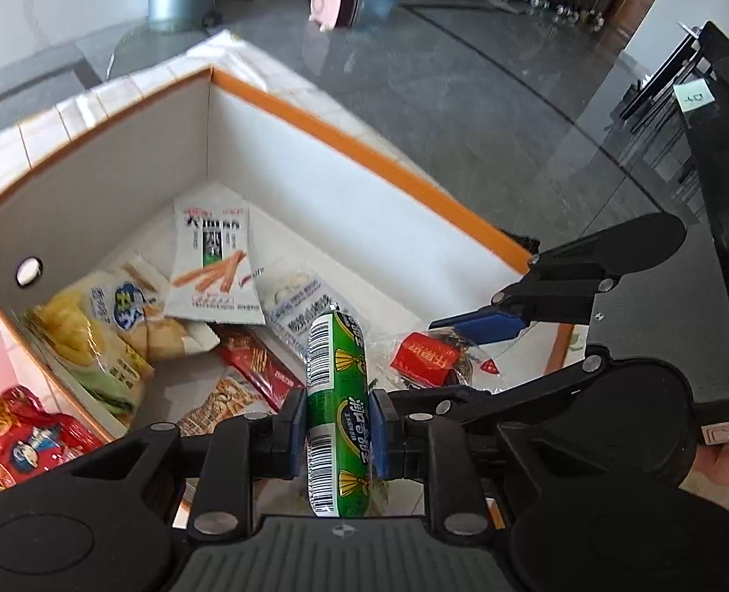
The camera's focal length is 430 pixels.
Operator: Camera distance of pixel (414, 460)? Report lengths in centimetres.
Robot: 10.1 cm
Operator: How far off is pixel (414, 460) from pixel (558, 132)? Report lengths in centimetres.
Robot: 178.7 cm
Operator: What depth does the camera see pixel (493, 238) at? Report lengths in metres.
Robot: 0.246 m
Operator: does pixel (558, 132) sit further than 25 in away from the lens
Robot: yes
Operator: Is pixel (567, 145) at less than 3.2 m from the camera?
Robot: yes
